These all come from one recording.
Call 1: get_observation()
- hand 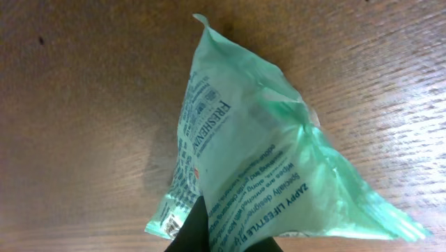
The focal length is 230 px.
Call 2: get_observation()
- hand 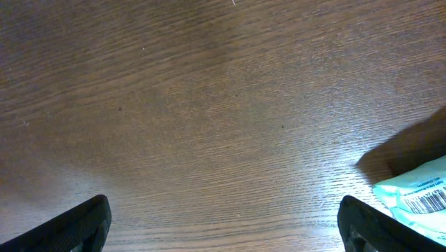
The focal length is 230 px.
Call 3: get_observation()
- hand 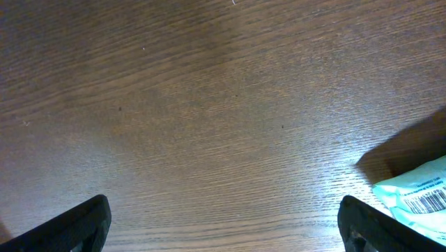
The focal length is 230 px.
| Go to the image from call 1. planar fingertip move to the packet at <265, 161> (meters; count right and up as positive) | [+0.01, +0.03] |
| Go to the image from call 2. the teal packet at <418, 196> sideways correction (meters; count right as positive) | +0.14 |
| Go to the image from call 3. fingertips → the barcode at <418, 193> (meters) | 0.15 |
